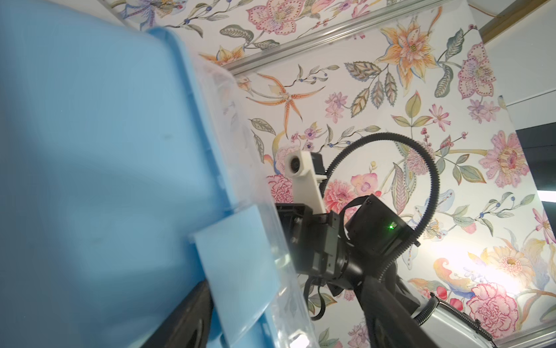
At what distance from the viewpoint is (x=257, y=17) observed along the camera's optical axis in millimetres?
559

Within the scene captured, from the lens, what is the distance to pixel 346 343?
0.706m

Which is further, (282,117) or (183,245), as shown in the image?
(282,117)

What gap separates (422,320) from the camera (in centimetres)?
30.8

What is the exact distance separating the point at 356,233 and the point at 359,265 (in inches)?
1.64

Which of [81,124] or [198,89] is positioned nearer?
[81,124]

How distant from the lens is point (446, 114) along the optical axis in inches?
27.53

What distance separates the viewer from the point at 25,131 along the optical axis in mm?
69

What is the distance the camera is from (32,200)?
2.64 inches

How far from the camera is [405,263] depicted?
704mm

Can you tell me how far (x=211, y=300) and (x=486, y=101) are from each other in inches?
37.82

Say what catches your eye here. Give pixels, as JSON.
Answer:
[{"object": "latch", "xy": [237, 269]}]

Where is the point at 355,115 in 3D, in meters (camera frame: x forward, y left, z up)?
(0.719, -0.257, 0.180)

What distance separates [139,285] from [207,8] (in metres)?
0.566

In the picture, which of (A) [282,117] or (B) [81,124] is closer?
(B) [81,124]

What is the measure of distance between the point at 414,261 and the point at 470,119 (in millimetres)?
466

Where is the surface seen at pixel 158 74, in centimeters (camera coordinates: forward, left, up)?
(10.5, 5.5, 4.3)

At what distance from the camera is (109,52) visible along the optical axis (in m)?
0.091
